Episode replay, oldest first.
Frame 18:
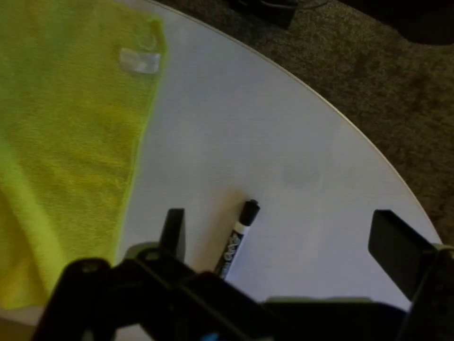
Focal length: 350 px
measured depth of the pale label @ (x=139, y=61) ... 34 cm
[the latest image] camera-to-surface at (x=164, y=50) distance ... 34 cm
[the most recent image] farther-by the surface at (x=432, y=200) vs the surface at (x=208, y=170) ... 82 cm
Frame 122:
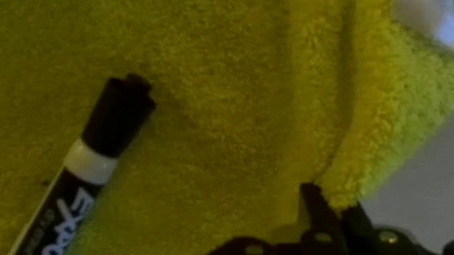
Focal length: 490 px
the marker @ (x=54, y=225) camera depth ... 17 cm
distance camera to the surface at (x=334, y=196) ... 15 cm
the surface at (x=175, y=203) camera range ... 19 cm
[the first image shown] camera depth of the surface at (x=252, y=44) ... 104 cm
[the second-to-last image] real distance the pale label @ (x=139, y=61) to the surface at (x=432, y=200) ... 118 cm
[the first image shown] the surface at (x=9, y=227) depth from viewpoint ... 38 cm
